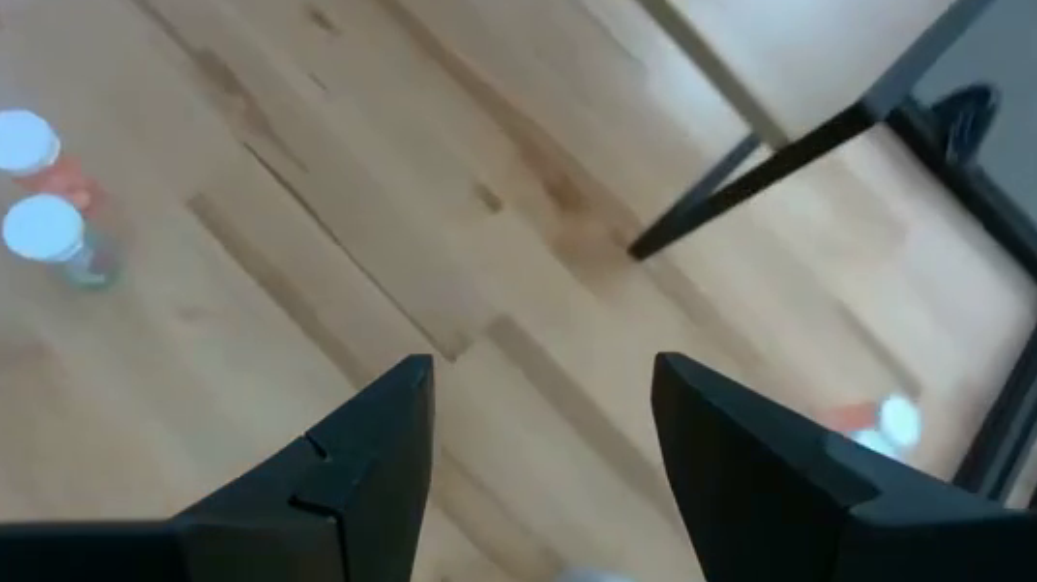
### Suppose the matt white plastic cap at (900, 412) gets towed away from the bottle at (45, 232). Which side of the matt white plastic cap at (900, 412) is at the front, right or left?
a) left
b) right
b

### Could the gripper sweep through the whole left half of the photo and hit the bottle at (45, 232)?
a) yes
b) no
a

